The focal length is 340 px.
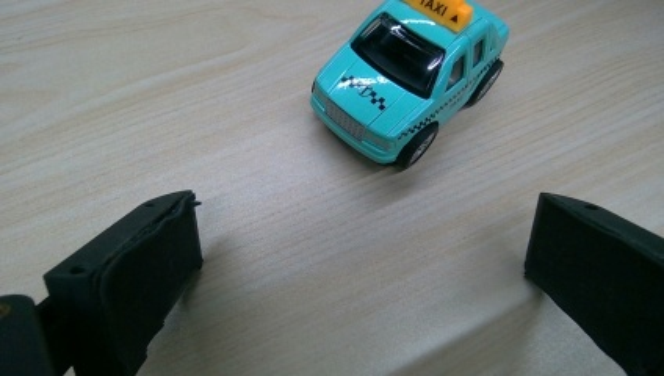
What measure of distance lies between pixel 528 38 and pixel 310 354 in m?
0.150

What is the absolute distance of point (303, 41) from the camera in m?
0.141

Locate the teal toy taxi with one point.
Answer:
(411, 74)

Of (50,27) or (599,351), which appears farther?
(50,27)

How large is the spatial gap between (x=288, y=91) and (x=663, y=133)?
0.138 m

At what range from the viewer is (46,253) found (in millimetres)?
102

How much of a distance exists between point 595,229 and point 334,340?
0.219 ft

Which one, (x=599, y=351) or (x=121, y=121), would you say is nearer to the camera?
(x=599, y=351)

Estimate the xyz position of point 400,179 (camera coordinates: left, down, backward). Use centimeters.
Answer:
(-2.3, -0.3, -11.4)

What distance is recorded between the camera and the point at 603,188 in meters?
0.114

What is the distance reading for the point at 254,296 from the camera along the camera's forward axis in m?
0.098

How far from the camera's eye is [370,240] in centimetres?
10.5

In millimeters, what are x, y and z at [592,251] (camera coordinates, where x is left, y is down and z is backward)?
(-51, 12, -65)

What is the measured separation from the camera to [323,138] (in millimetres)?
120

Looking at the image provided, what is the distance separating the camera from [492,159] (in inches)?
4.62

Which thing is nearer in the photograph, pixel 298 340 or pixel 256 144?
pixel 298 340

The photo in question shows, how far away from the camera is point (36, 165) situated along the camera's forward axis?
11.4 cm

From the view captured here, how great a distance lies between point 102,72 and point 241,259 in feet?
0.318
